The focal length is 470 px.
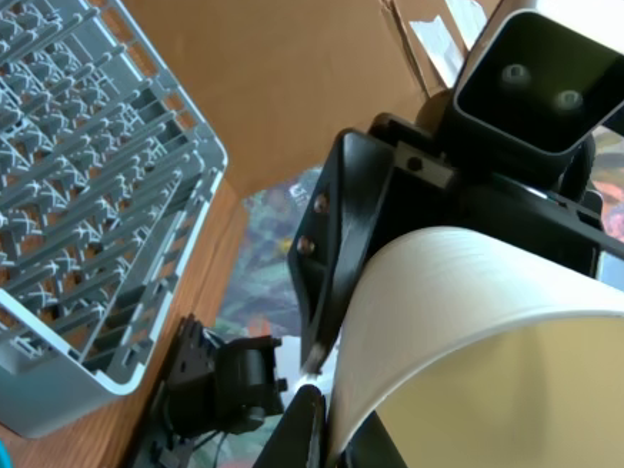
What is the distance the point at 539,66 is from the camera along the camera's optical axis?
0.445 feet

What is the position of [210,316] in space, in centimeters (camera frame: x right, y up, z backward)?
(-15.8, -12.8, -73.0)

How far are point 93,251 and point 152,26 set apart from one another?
0.470 metres

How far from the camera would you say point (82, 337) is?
0.494 meters

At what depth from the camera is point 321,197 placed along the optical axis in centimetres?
16.3

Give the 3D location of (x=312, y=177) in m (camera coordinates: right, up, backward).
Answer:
(0.001, 0.117, -0.967)

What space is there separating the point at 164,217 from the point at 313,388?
592 mm

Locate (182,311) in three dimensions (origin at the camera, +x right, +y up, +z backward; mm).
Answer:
(-185, -111, -670)

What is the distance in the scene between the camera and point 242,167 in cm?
96.3

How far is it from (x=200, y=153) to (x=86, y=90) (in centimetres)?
18.8

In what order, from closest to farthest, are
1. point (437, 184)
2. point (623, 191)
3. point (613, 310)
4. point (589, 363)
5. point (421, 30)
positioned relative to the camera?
1. point (613, 310)
2. point (589, 363)
3. point (437, 184)
4. point (421, 30)
5. point (623, 191)

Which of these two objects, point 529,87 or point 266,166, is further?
point 266,166

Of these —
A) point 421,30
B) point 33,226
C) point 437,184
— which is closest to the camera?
point 437,184

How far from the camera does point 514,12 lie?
4.99 inches

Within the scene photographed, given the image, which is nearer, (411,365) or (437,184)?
(411,365)

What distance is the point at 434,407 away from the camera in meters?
0.123

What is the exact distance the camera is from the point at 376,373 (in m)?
0.072

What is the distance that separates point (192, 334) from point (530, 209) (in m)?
0.551

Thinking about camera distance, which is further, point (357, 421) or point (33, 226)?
point (33, 226)

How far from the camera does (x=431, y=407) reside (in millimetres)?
123

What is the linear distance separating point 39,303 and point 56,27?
331mm

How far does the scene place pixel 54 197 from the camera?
1.692 ft

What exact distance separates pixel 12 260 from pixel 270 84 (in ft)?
1.847
